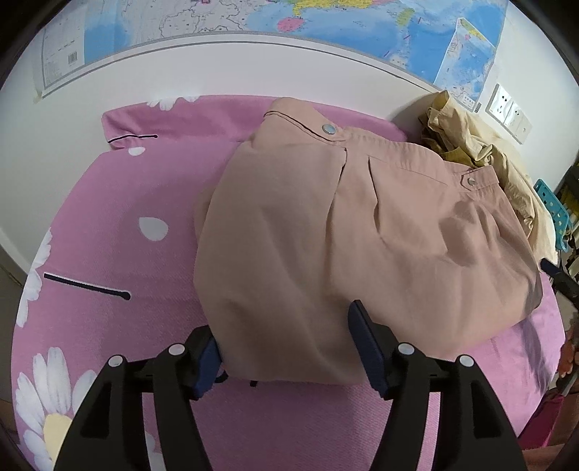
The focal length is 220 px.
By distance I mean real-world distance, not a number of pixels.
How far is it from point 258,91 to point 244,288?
0.324m

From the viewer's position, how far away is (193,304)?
0.443 feet

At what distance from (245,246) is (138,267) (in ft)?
0.316

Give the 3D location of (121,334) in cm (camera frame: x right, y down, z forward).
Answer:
(-11.4, 5.9, 10.9)

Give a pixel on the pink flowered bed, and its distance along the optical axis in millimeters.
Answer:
[152, 188], 191 millimeters

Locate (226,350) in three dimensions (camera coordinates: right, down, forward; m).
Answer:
(-0.030, 0.048, 0.093)

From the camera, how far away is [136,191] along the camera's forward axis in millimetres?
186

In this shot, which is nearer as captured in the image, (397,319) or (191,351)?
(191,351)

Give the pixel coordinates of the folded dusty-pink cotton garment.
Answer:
(326, 232)

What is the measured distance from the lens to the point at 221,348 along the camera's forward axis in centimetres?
9.3

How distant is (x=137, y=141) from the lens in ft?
0.924

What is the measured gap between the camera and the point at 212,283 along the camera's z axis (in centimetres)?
10.7

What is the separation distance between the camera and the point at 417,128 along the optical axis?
0.344 metres

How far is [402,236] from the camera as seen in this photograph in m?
0.164

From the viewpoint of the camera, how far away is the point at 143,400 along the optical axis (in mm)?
89

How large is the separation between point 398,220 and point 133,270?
218 mm

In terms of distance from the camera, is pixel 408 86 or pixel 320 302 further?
pixel 408 86

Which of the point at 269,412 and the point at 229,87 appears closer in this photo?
the point at 269,412

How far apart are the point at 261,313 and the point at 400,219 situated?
0.452ft
